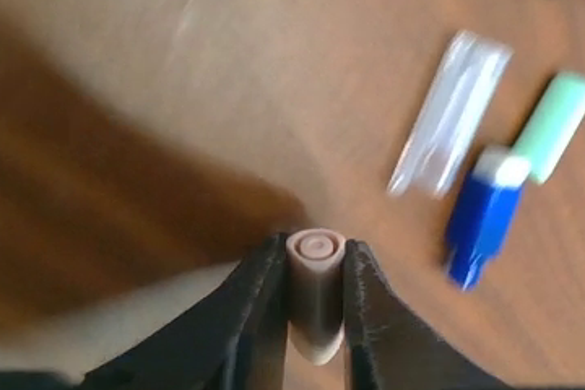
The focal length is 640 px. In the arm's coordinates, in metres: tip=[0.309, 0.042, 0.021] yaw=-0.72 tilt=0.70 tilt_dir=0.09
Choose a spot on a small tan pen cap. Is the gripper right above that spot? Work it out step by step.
Small tan pen cap: at (316, 290)
Where the gripper would land: (297, 234)
Offset right in the picture ≈ -0.009 m, after correcting for the viewing angle (in raw pixels, the point is right of the landing spot)
Offset up in the picture ≈ 0.003 m
Picture right, in the arm's axes = (cos(yaw), sin(yaw)) = (cos(-0.72), sin(-0.72)) = (0.752, -0.659)
Picture up, in the arm's axes = (-sin(yaw), cos(yaw)) = (0.659, 0.752)
Move = offset right × picture right + offset up × picture up = -0.009 × (0.752, -0.659) + 0.003 × (0.659, 0.752) = (-0.005, 0.008) m
New position = tip + move = (0.309, 0.042) + (-0.005, 0.008) = (0.304, 0.050) m
Length of the move = √((-0.005)² + 0.008²) = 0.009 m
Lined up (within 0.02 m)? 0.009 < 0.02, so yes
